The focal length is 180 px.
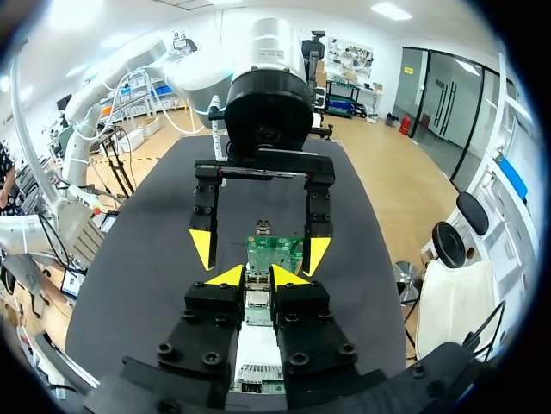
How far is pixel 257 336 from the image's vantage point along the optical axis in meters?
0.21

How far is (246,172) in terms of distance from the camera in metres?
0.18

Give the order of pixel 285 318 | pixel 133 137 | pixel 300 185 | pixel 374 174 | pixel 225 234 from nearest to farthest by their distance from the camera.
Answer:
1. pixel 285 318
2. pixel 225 234
3. pixel 300 185
4. pixel 374 174
5. pixel 133 137

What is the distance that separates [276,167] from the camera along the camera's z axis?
6.41 inches

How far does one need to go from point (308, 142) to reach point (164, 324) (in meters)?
0.69

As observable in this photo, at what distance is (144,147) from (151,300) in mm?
2969

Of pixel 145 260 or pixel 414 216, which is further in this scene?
pixel 414 216

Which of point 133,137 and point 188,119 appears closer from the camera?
point 133,137

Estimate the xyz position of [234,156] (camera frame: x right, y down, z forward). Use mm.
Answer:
(-28, -43, 169)

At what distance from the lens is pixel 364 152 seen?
218.3cm

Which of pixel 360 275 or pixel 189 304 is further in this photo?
pixel 360 275

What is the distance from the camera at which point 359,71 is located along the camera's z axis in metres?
2.83

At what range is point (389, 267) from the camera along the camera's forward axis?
289 millimetres

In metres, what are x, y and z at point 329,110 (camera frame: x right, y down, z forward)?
(1.299, -1.802, 3.143)

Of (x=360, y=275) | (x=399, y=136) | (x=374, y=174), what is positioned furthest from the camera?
(x=399, y=136)

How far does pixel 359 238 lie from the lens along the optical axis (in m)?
0.35

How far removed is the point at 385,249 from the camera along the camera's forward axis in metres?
0.32

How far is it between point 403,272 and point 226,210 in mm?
1319

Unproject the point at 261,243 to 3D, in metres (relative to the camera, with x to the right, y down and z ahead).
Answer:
(-0.003, 0.045, 0.189)

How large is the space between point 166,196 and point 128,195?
4.961 feet

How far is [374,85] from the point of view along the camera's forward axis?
9.821 ft

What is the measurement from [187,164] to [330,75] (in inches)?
153.85

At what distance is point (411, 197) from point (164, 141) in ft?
11.46
